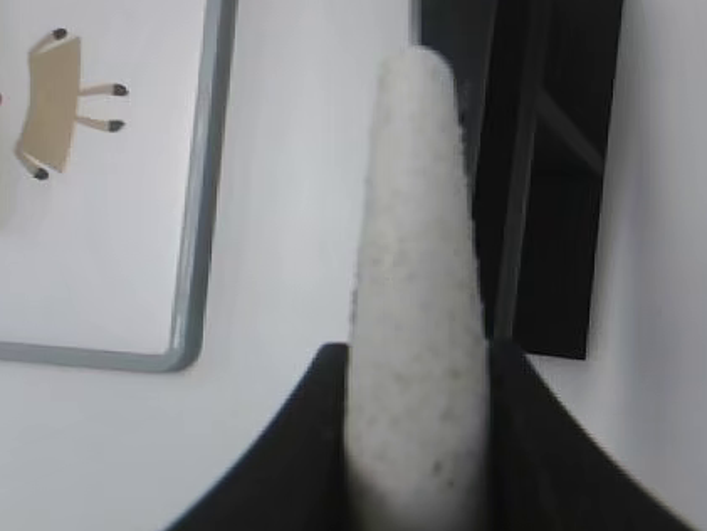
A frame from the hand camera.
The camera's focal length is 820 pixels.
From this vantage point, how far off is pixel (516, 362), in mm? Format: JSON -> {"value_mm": 109}
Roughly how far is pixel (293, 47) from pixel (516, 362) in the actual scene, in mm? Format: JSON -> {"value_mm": 281}
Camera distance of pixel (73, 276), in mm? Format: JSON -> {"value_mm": 374}
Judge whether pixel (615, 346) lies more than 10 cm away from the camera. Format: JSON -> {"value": true}
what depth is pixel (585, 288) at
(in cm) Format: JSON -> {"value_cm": 33.1}
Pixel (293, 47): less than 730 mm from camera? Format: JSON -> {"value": true}
